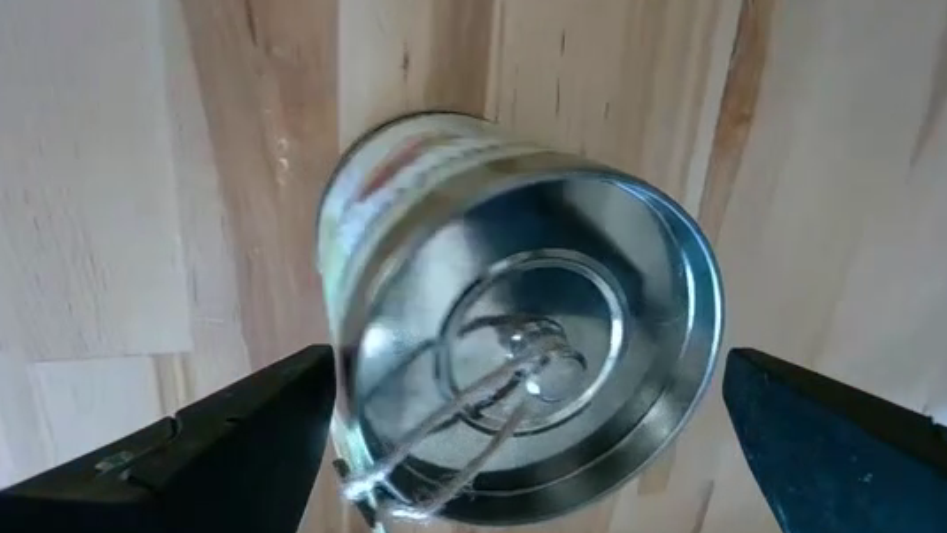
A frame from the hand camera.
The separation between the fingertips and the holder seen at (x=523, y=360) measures 0.6 centimetres.
